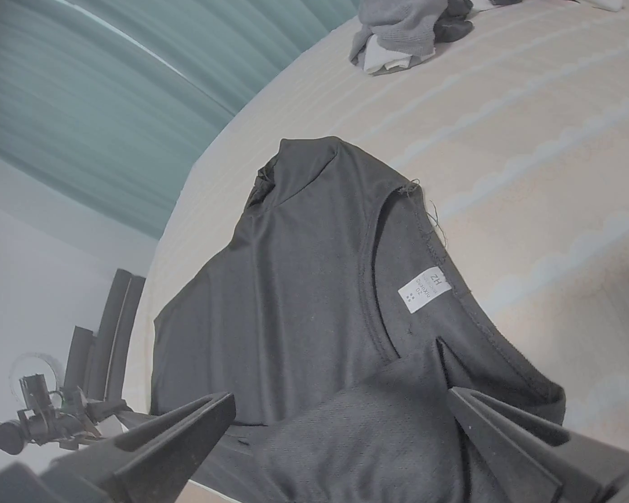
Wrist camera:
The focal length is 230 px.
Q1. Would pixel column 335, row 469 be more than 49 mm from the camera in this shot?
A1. yes

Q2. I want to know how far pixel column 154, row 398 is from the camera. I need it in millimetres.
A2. 369 mm.

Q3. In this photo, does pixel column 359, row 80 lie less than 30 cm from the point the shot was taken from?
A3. no

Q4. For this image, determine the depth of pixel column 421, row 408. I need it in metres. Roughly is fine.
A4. Roughly 0.10 m from the viewpoint.

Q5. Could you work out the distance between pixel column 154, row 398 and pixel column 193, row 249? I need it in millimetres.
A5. About 339 mm.

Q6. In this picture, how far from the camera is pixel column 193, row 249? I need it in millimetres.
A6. The camera is 532 mm from pixel column 193, row 249.

